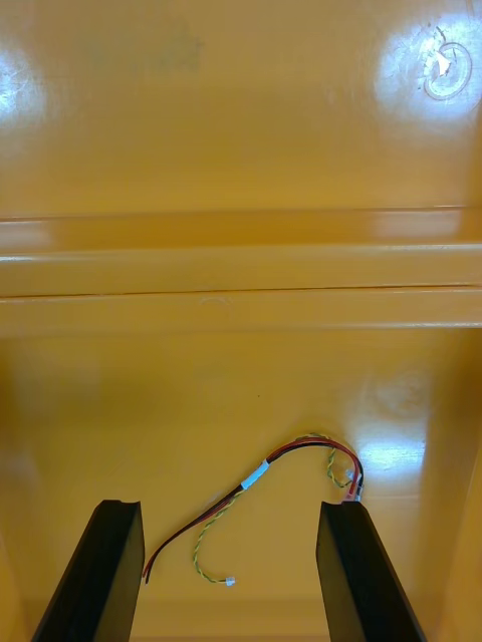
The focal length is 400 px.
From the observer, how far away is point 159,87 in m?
0.168

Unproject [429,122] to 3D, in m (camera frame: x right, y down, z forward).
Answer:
(0.087, -0.088, 0.173)

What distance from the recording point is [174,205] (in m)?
0.185

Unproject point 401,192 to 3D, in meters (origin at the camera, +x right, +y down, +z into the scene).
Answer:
(0.079, -0.060, 0.184)

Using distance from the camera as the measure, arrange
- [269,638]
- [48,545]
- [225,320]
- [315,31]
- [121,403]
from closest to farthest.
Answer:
1. [225,320]
2. [315,31]
3. [121,403]
4. [48,545]
5. [269,638]

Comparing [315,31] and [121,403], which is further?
[121,403]

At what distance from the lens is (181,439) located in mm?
230

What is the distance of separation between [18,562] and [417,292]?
30.2 centimetres

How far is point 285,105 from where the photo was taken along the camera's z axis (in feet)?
0.560

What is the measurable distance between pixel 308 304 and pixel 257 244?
2.7 cm

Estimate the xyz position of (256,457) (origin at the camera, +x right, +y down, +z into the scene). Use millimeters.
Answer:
(14, 82, 235)

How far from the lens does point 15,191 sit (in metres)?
0.183

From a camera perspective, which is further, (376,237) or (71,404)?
(71,404)

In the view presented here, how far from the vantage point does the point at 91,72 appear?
166 mm

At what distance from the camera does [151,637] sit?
0.950 ft

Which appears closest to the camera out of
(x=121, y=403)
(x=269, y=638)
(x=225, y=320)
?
(x=225, y=320)

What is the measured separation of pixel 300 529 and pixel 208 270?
202 millimetres

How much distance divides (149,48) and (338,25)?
7.9 centimetres

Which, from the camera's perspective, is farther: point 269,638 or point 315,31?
point 269,638

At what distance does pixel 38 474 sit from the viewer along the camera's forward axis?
24.0cm

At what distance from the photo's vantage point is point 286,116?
17.2 centimetres

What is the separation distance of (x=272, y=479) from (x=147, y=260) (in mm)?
169

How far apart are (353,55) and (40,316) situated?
163mm
